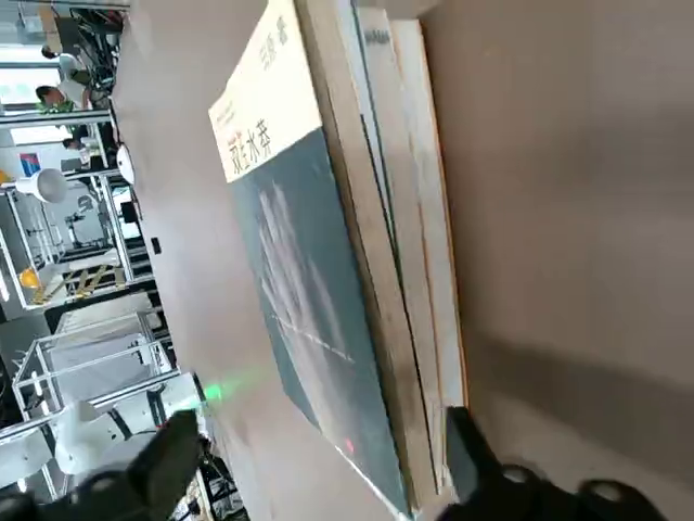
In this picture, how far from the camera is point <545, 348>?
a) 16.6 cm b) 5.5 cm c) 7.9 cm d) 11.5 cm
a) 16.6 cm
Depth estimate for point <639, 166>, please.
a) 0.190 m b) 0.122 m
b) 0.122 m
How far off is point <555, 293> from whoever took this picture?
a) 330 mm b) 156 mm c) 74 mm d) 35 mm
b) 156 mm
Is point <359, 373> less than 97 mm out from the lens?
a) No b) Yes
a) No
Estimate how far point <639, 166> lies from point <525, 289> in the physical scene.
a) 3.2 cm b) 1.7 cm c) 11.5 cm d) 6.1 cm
d) 6.1 cm
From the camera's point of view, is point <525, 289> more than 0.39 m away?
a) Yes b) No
b) No
